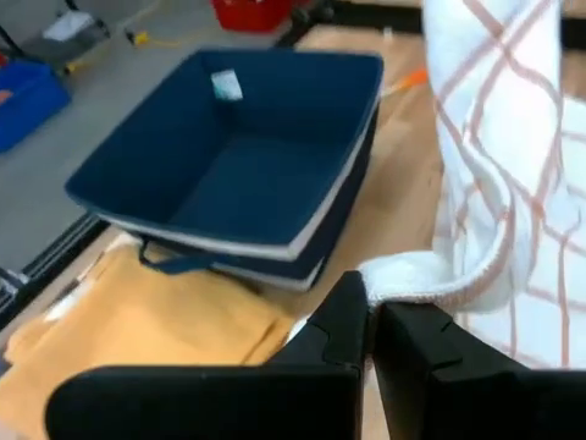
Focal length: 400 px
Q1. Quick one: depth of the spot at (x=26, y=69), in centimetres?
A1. Approx. 251 centimetres.

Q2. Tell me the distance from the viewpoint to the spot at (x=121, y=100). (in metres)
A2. Approx. 2.50 metres.

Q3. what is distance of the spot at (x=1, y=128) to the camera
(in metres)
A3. Approx. 2.36 metres.

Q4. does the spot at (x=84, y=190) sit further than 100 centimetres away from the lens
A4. No.

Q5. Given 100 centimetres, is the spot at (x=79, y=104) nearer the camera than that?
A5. No.

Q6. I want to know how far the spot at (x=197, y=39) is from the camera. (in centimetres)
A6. Approx. 279 centimetres.

